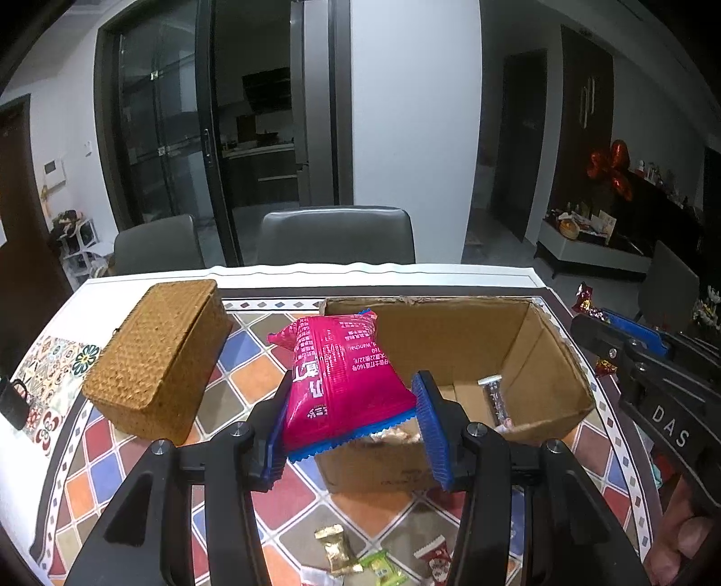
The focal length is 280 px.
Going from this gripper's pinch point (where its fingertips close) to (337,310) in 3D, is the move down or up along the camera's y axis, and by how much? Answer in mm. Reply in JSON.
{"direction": "up", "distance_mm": 31}

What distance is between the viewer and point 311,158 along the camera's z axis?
1309 millimetres

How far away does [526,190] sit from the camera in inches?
88.48

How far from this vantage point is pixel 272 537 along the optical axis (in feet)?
0.661

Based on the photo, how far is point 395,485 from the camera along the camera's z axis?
21.9cm

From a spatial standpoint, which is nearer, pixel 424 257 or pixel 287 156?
pixel 424 257

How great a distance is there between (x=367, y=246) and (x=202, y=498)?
0.580 metres

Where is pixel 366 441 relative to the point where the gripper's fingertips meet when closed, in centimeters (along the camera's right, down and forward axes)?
(0.6, 4.7, 2.4)

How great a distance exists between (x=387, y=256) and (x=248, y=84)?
3.352m

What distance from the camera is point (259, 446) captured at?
2.72 inches

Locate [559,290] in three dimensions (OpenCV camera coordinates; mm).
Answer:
(1614, -131, 1776)

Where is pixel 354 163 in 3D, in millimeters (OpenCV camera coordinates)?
(-12, -651, 1145)

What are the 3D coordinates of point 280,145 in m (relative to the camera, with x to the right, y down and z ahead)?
(-0.876, -1.828, 2.691)

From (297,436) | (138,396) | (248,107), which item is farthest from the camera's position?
(248,107)

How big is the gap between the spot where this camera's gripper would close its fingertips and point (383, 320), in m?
0.150

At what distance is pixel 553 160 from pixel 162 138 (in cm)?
285.9

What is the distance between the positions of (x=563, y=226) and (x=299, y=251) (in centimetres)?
209.7

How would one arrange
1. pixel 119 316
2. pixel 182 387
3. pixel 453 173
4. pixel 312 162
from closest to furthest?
pixel 182 387 < pixel 119 316 < pixel 453 173 < pixel 312 162

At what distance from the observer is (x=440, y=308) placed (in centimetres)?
26.8

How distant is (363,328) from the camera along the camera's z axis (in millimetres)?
108

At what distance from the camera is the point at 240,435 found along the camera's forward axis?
70 mm

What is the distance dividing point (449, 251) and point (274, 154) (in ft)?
8.070

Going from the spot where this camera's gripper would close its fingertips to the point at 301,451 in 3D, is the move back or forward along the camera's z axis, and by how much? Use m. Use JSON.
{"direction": "back", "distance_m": 0.043}

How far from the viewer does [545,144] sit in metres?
1.724

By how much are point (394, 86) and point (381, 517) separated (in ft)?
4.443

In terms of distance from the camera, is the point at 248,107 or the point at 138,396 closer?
the point at 138,396
